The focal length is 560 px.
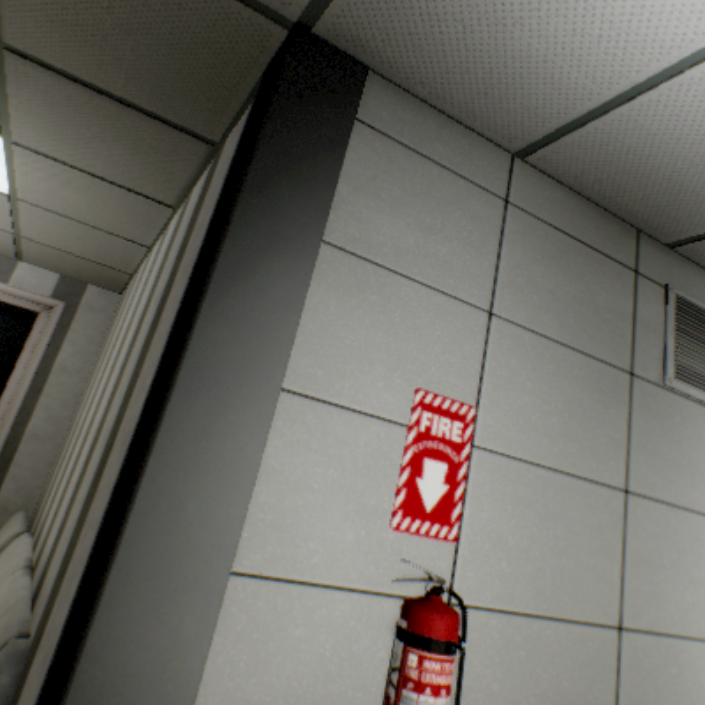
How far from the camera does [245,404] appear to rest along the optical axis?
5.29ft

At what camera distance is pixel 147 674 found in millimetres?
1457

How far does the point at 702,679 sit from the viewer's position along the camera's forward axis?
2.42 meters

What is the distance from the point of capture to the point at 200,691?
5.04ft

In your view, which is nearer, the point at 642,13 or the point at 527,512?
the point at 642,13

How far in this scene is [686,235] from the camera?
251 cm

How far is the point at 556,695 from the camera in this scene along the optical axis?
206 centimetres

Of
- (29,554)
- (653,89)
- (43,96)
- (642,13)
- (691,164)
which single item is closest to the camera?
(642,13)

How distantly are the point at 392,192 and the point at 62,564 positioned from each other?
1.94 metres

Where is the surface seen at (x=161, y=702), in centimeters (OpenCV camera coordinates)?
(-44, 79, 147)

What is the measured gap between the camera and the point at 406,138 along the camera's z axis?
1.99m

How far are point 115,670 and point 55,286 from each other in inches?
212

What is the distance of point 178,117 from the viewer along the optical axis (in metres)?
2.53

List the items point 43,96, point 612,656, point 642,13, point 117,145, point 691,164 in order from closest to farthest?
point 642,13 < point 691,164 < point 612,656 < point 43,96 < point 117,145

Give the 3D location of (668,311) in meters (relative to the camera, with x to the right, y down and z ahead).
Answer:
(1.50, -0.21, 2.59)

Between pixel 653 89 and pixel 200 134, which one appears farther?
pixel 200 134

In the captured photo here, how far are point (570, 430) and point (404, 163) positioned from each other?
1.22 m

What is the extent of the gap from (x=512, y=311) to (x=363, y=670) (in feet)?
4.15

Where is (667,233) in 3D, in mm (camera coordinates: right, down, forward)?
(1488, -569, 2534)

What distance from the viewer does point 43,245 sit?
508 cm

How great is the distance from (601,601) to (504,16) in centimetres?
208

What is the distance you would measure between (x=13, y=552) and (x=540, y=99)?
427 centimetres

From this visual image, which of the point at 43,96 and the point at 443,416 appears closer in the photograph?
the point at 443,416
